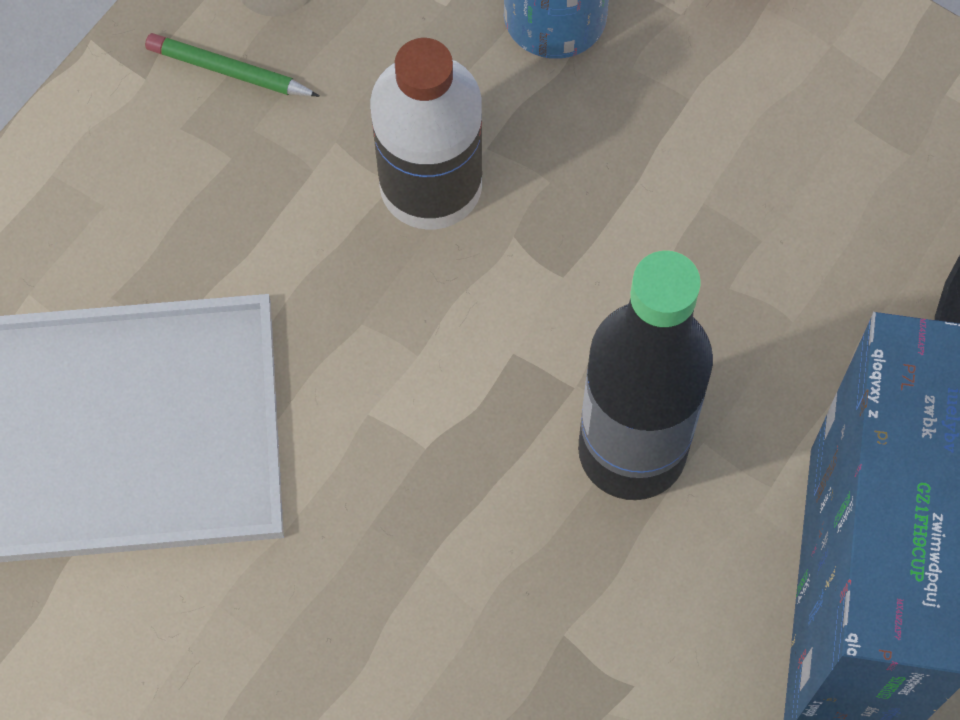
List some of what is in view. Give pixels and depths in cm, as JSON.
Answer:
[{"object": "bottle", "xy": [646, 382], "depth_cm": 96.8}]

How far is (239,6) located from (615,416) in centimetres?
38.8

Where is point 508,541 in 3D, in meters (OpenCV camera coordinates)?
(0.015, 0.098, 1.106)

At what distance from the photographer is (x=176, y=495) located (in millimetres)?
1113

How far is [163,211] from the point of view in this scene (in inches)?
46.37

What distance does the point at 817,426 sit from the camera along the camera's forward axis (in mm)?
1129

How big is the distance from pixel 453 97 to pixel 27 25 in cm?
134.2

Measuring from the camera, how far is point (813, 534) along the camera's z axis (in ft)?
3.456

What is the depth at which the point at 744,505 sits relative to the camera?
111.3 centimetres

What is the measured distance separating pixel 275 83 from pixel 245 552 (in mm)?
280

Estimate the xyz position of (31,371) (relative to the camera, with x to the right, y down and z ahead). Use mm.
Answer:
(-249, 6, 1140)

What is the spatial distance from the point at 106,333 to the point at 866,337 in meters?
0.435

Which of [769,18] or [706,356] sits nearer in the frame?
[706,356]

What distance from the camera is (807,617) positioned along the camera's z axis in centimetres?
102.8

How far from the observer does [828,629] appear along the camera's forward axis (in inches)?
37.01

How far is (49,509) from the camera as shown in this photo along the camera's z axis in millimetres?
1111

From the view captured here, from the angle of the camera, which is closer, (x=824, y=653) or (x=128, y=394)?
(x=824, y=653)
